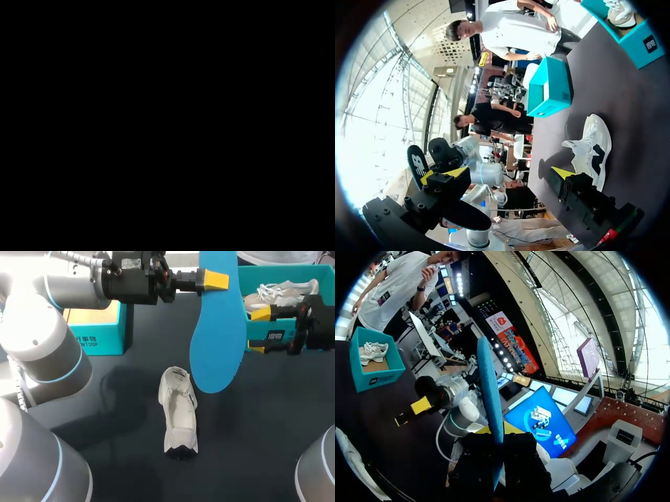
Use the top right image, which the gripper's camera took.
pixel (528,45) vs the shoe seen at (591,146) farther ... pixel (528,45)
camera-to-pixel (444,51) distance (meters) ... 4.07
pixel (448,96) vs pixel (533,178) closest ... pixel (533,178)
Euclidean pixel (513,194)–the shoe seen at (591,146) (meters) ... 2.06
